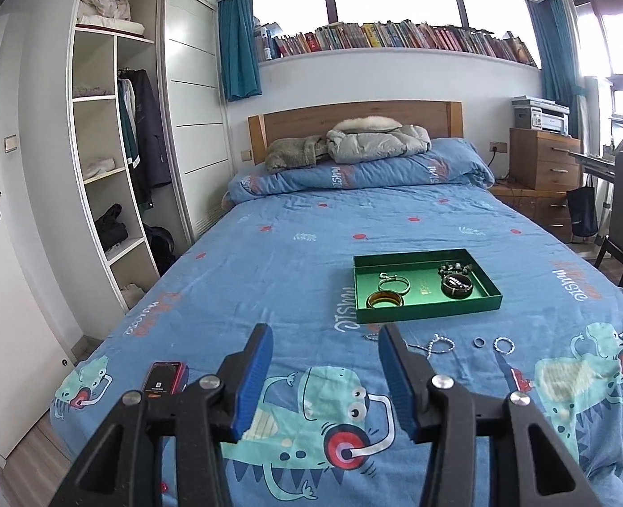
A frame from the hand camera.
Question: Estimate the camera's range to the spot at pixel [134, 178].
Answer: approximately 116.7cm

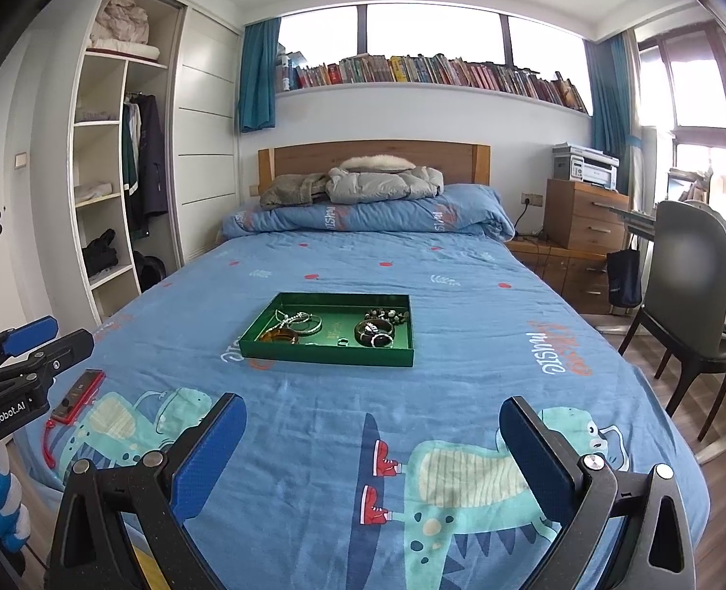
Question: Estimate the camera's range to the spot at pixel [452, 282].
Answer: approximately 82.4cm

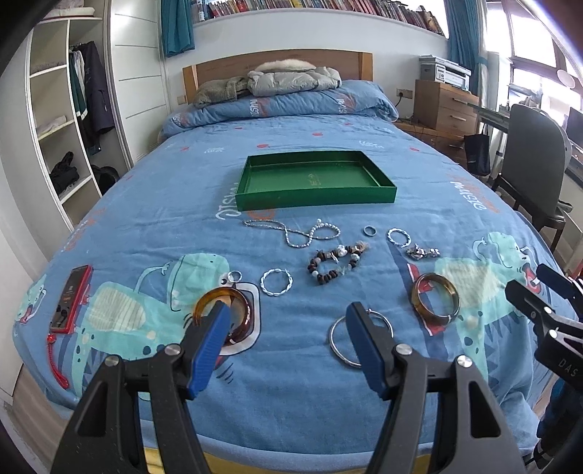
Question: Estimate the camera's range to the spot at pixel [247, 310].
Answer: approximately 24.8cm

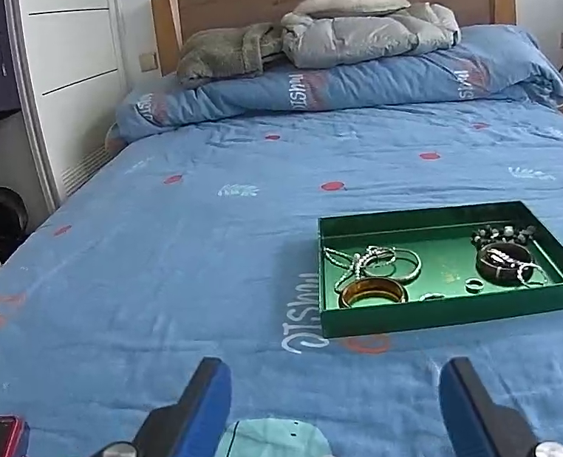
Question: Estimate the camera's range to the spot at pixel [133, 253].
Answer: approximately 69.5cm

